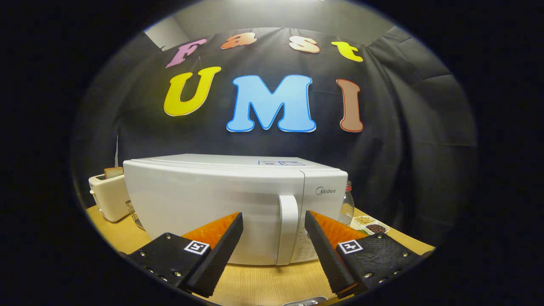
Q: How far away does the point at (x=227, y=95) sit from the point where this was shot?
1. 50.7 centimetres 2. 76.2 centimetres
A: 1
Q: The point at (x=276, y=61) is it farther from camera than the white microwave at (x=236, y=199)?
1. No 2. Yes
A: 2
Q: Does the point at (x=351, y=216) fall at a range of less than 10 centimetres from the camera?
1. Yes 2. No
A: 2
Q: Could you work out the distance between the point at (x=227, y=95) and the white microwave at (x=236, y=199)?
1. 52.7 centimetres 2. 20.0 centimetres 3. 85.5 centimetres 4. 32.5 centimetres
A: 1
